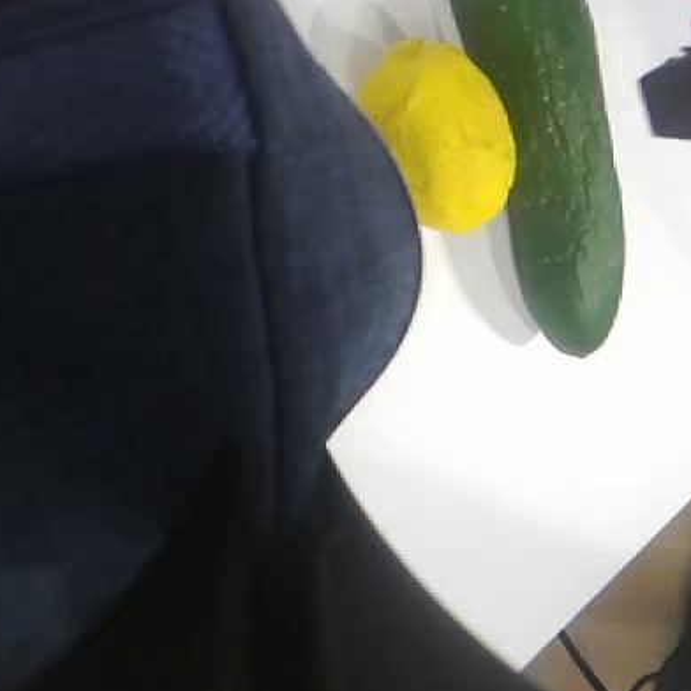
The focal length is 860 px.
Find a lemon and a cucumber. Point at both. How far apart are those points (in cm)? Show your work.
Lemon: at (439, 134), depth: about 27.3 cm
Cucumber: at (547, 117), depth: about 28.7 cm
Difference across the image: about 3.9 cm
Depth difference = 28.7 - 27.3 = 1.4 cm
Straight-line distance = sqrt(difference across the image^2 + depth difference^2) = sqrt(3.9^2 + 1.4^2) = 4.1 cm
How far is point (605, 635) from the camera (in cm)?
157.5
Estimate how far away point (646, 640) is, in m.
1.636
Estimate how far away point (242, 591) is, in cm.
8.2
